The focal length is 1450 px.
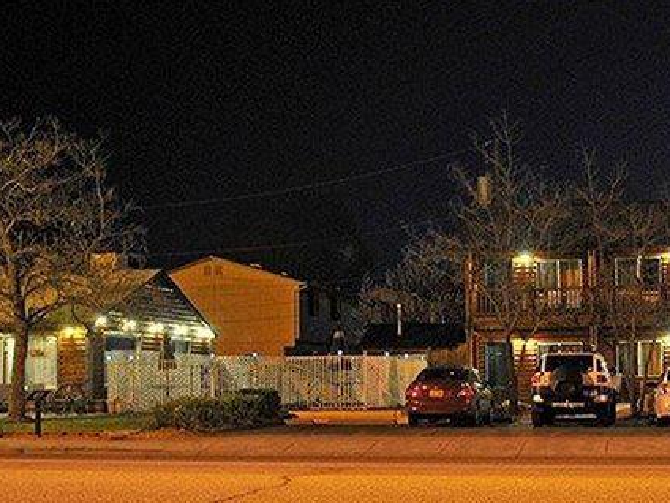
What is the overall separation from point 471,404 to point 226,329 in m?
34.9

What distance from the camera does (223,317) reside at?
212 ft

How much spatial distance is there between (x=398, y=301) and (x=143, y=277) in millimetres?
33225

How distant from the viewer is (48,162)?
3393cm

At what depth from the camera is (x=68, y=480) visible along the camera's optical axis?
18362 mm

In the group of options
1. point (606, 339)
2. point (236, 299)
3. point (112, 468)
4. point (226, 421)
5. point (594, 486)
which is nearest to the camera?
point (594, 486)

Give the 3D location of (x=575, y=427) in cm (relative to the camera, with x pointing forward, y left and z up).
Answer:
(2913, -488, -359)

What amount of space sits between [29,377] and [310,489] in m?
28.5

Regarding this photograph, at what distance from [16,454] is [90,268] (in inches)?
404

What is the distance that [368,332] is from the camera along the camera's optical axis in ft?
201

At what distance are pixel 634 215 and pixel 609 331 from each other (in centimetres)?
382

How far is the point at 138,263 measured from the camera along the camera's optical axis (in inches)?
1655

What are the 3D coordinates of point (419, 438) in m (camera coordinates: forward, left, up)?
(25.75, -1.50, -3.33)

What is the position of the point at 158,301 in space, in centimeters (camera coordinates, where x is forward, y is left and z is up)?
(4828, 569, -163)

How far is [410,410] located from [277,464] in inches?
376

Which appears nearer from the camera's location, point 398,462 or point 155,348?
point 398,462

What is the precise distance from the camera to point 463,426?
3075 cm

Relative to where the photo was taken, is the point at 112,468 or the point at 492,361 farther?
the point at 492,361

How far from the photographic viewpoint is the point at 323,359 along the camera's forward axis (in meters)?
39.7

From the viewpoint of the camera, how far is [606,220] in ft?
146

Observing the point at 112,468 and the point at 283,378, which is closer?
the point at 112,468

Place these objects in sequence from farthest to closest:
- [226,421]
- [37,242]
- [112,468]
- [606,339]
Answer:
1. [606,339]
2. [37,242]
3. [226,421]
4. [112,468]

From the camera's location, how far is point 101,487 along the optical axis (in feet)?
56.5
